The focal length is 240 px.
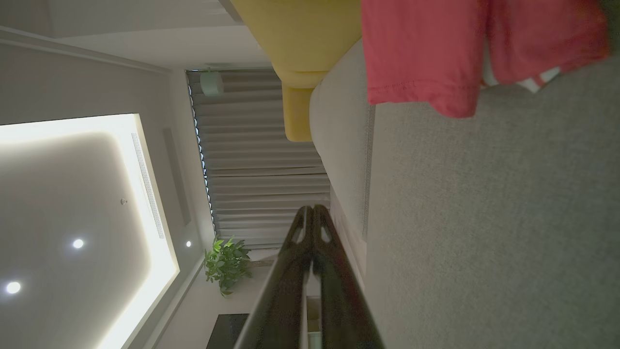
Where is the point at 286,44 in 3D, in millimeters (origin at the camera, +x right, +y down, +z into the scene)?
(-80, -495, 782)

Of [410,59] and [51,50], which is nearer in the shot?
[410,59]

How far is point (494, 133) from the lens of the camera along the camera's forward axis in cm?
13.7

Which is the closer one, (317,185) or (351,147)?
(351,147)

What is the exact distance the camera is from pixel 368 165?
0.575 m

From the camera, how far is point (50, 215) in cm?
182.9

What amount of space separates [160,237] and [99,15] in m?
2.533

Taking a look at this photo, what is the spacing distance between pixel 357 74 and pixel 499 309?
1.810 ft

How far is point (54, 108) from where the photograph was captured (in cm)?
176.0

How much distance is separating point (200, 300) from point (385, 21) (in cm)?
373.3

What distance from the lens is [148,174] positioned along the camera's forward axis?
2.862 m

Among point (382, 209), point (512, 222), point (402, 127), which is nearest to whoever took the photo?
point (512, 222)

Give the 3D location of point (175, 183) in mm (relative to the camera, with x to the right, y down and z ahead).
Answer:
(-1974, -153, 3468)

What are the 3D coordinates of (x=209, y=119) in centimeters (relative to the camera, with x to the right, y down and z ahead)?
(-147.4, -109.0, 347.9)

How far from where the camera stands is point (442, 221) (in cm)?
18.7

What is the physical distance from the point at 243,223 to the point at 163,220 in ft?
4.154

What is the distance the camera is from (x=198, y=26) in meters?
1.491

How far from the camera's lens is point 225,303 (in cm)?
312.5

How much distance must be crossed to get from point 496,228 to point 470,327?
0.245 feet

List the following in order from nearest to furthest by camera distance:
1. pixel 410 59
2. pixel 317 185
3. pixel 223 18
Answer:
1. pixel 410 59
2. pixel 223 18
3. pixel 317 185

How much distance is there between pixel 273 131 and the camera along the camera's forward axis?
3.555m

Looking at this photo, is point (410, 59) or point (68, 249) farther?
point (68, 249)
